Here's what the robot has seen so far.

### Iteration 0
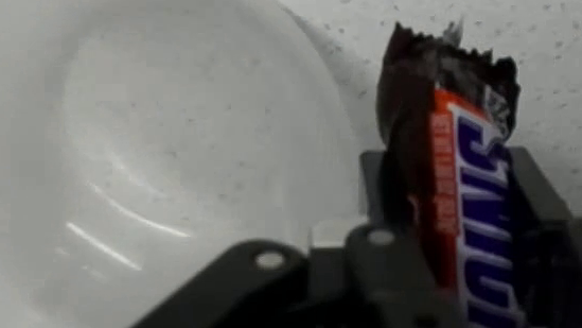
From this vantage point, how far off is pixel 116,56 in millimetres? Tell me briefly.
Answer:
Approximately 332 mm.
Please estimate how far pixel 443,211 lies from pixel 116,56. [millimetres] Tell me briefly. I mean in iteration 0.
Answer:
I'd say 219 mm.

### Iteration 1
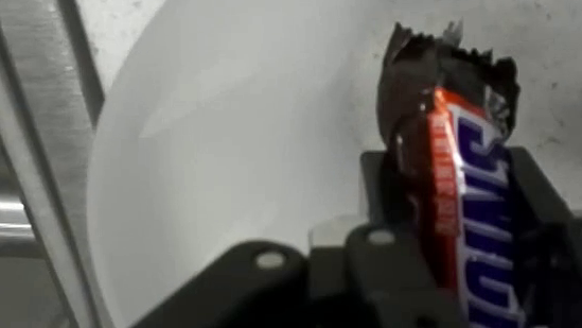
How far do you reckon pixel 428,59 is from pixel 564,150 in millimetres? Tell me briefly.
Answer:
It's about 91 mm.
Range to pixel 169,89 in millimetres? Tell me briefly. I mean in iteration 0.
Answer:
338 mm, roughly.
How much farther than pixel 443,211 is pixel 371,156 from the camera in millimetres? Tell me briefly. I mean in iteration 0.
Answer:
Just about 25 mm.
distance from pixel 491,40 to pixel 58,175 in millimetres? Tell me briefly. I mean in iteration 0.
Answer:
Around 201 mm.
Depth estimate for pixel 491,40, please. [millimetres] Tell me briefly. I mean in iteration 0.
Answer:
Estimated at 300 mm.
